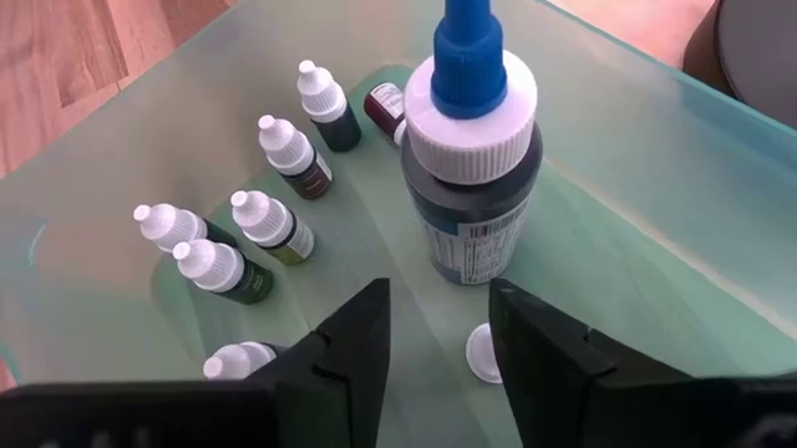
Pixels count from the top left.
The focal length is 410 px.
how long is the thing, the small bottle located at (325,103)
44 millimeters
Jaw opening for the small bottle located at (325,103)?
17 millimeters
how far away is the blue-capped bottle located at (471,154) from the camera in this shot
79 millimeters
